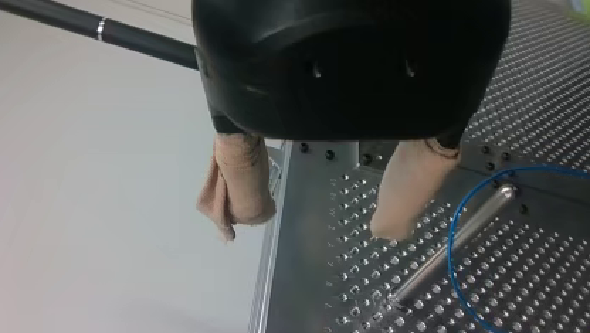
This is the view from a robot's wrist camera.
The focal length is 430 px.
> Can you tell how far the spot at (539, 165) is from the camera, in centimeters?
Somewhere near 57.8 centimeters.
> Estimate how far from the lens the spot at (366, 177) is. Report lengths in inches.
18.2 inches.
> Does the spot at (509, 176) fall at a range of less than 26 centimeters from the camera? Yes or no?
no
